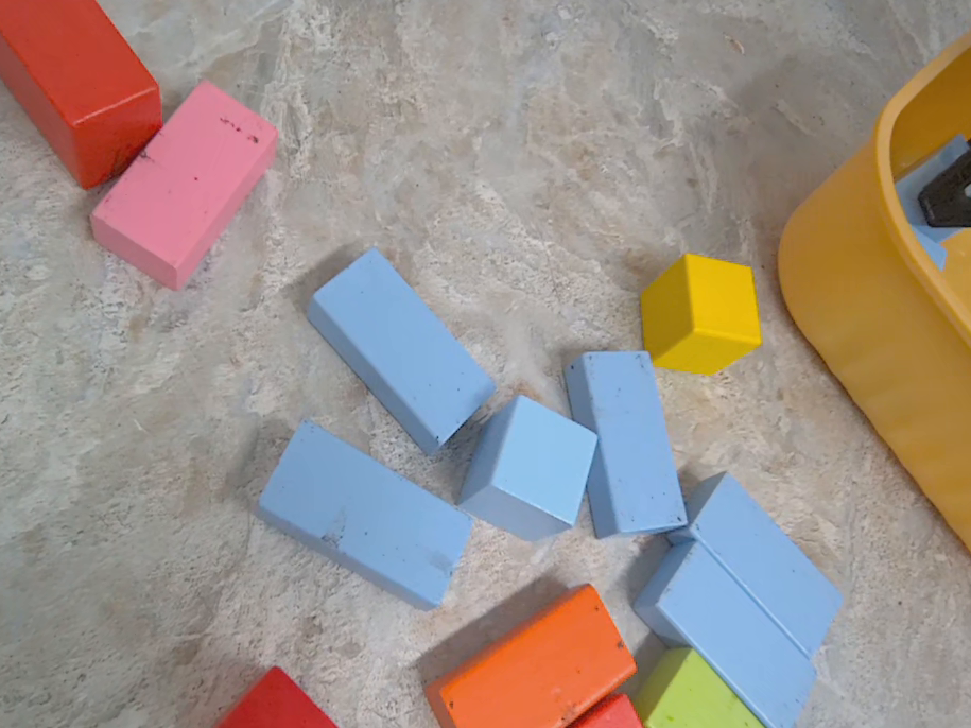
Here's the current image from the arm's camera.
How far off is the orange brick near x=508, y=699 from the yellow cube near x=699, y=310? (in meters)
0.135 meters
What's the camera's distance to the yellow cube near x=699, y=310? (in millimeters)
243 millimeters
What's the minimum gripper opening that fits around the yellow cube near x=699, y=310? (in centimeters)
3.9 centimeters
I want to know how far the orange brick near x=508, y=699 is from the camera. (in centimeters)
20.0 centimeters
